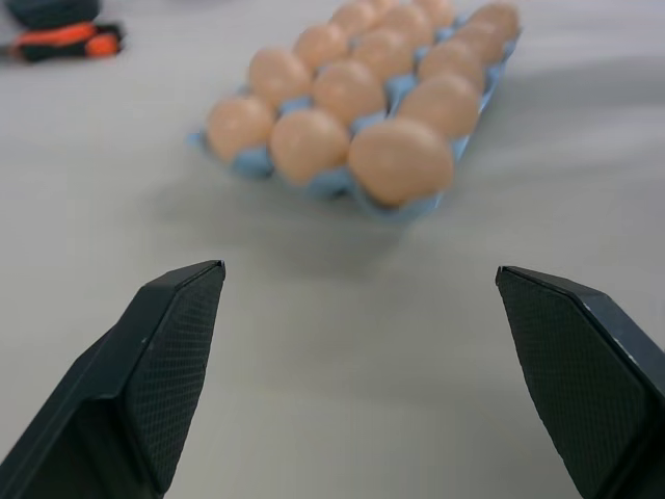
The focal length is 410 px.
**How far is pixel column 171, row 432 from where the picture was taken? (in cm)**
around 6.9 centimetres

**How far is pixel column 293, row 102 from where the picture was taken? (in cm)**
around 23.7 centimetres

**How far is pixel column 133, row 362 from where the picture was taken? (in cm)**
around 5.9 centimetres

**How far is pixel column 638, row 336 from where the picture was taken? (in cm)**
around 6.4 centimetres

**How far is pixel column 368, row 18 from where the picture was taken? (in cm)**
around 29.1 centimetres

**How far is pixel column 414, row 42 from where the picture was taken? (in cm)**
around 27.7 centimetres

